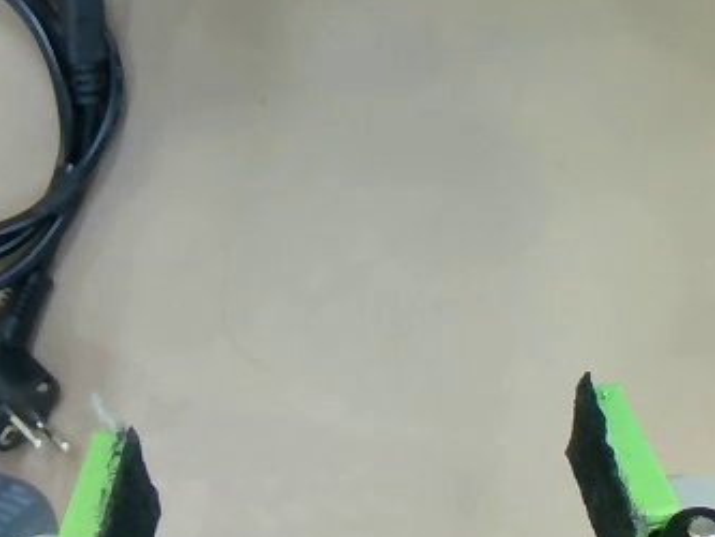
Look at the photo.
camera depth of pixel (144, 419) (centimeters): 29.3
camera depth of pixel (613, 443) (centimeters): 12.0
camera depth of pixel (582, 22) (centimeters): 29.4
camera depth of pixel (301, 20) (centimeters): 29.1
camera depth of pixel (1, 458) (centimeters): 29.2
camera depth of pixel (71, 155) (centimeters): 27.6
